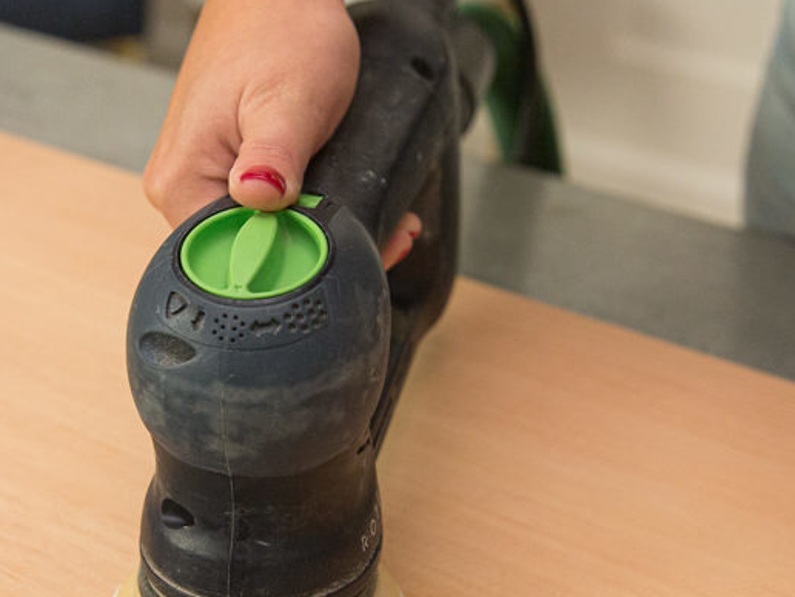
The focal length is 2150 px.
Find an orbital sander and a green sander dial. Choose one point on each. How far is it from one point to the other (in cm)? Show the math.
Orbital sander: pixel (310, 363), depth ~ 81.5 cm
Green sander dial: pixel (253, 253), depth ~ 83.9 cm
Gap across the image ~ 4.9 cm
Depth gap = 83.9 - 81.5 = 2.4 cm
Total distance = sqrt(gap across the image**2 + depth gap**2) = sqrt(4.9**2 + 2.4**2) = 5.5 cm
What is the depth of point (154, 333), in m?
0.827
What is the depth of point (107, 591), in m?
0.950
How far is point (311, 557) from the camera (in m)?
0.879
